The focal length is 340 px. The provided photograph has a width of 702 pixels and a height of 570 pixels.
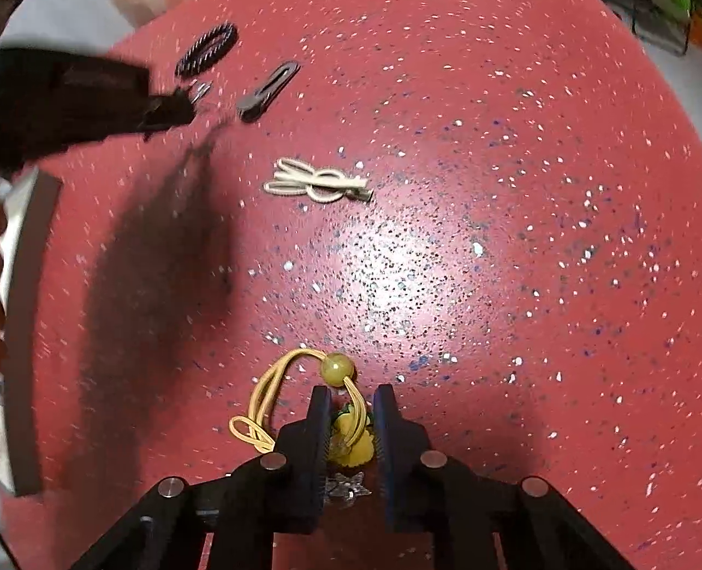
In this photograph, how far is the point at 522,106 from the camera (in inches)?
6.16

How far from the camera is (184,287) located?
0.16 meters

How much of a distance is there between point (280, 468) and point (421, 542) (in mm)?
97

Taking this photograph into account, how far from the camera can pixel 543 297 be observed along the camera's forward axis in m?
0.13

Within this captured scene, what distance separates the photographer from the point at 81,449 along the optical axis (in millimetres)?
155

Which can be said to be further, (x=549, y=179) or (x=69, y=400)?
(x=69, y=400)

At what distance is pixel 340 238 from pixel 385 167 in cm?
4.3

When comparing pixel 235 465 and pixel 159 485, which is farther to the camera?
pixel 235 465

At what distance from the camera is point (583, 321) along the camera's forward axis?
0.12 m

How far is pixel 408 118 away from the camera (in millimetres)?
165

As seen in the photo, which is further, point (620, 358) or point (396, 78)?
point (396, 78)

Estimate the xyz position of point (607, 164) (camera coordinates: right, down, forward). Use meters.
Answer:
(0.143, -0.071, 0.140)

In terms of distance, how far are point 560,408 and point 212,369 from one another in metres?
0.16

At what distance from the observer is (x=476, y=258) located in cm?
14.1

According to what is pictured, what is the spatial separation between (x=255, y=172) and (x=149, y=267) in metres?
0.08

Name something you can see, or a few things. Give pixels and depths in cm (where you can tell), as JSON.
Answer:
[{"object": "silver star clip", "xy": [348, 486], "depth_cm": 12.2}, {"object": "yellow tie", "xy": [298, 388]}, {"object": "cream clip", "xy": [318, 184], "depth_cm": 15.9}, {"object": "brown clip", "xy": [268, 91], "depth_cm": 18.5}, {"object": "tray", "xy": [28, 333]}]

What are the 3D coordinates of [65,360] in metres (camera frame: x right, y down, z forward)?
(-0.206, 0.049, 0.173)

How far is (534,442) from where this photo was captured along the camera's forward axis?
0.384ft
